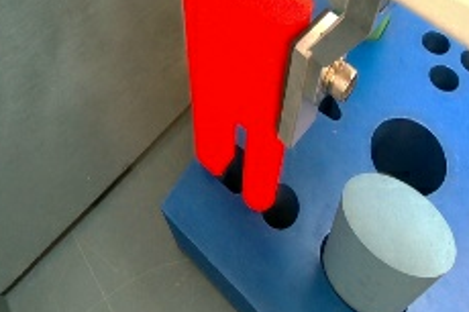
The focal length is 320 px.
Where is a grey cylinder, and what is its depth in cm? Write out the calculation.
Location: (386, 245)
Edge pixels: (333, 285), (428, 198)
Apparent size = √((428 − 333)² + (285 − 198)²) = 129 px
True size ≈ 5.4 cm
Distance = focal length × true size / apparent size = 320 × 5.4 / 129 = 13.4 cm
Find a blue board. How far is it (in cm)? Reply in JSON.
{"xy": [276, 278], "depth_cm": 17.0}
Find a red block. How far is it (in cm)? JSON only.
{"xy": [243, 17], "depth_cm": 11.2}
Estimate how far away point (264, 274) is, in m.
0.171
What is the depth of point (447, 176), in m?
0.185
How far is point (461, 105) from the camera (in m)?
0.205
